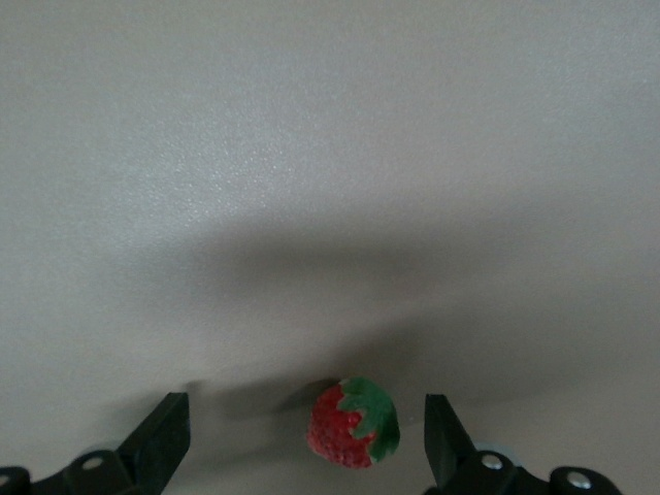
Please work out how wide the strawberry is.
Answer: 3 centimeters
